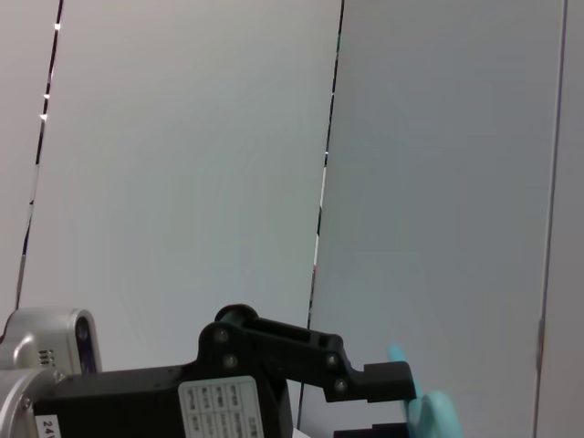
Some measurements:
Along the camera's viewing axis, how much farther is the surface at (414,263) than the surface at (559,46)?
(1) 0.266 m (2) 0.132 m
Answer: 2
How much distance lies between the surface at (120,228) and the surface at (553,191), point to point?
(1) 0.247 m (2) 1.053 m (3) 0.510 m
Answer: 3
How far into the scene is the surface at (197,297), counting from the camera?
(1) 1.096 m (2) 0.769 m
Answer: 2
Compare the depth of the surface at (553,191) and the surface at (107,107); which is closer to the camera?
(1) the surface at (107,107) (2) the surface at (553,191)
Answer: 2
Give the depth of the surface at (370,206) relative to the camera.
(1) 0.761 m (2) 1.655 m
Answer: 1
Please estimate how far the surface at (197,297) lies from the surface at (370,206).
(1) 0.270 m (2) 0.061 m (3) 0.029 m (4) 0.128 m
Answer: 1
